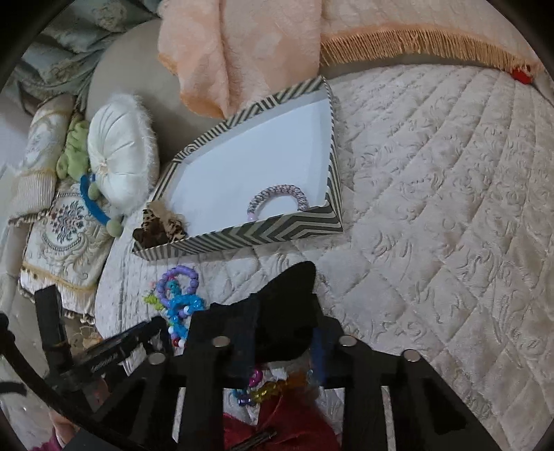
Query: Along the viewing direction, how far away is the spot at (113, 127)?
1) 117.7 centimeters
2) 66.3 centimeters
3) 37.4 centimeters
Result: 3
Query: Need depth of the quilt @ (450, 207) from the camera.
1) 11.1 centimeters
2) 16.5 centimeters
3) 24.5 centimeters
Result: 1
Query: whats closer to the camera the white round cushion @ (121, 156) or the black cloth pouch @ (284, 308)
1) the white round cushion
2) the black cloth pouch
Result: 2
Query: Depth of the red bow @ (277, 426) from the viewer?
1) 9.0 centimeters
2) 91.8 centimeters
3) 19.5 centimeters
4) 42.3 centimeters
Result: 1
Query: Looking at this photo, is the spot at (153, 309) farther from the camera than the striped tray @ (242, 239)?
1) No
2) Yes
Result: 2
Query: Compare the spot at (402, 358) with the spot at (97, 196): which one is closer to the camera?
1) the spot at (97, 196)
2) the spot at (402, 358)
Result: 2
